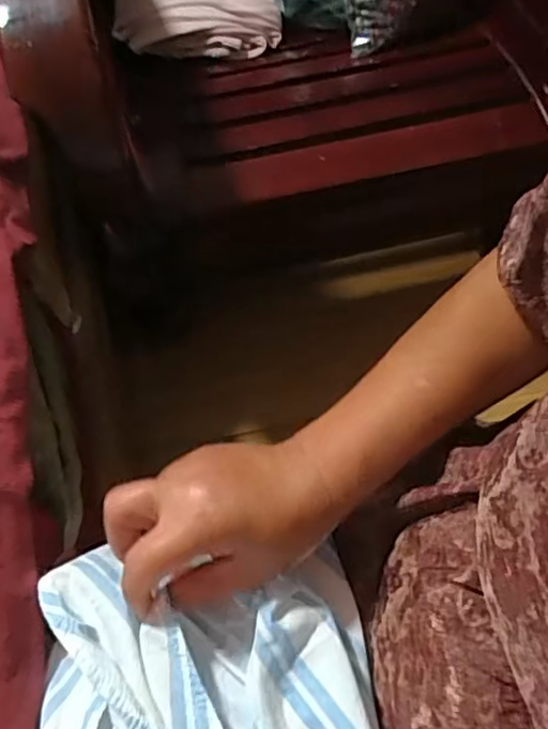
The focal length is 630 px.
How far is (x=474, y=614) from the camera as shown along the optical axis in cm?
31.5

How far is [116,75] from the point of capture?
29.66 inches

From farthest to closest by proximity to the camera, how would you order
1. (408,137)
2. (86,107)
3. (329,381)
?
(329,381) → (408,137) → (86,107)

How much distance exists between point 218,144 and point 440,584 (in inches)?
20.26

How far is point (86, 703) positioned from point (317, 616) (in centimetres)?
13.5

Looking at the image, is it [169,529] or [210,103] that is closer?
[169,529]

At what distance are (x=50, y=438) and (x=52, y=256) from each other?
0.231 m

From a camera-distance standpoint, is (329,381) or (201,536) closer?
(201,536)

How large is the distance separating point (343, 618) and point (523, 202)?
275 millimetres

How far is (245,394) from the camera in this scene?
89.1 centimetres

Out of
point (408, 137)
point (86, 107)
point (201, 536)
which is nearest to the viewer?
point (201, 536)

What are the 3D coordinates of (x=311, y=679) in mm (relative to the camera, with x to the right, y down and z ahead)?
(20, 172, 354)

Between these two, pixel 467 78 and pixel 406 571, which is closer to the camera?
pixel 406 571

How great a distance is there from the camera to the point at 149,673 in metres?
0.348

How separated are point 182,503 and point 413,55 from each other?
0.642 m

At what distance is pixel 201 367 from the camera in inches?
33.89

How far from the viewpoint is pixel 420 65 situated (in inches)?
29.10

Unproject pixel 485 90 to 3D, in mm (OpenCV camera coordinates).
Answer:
(247, -321, 725)

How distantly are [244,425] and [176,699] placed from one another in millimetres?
566

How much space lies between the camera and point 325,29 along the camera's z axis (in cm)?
79.1

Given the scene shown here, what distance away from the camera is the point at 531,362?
0.400m

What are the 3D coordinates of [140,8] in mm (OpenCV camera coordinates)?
(-174, -467, 786)

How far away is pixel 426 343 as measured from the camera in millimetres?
396
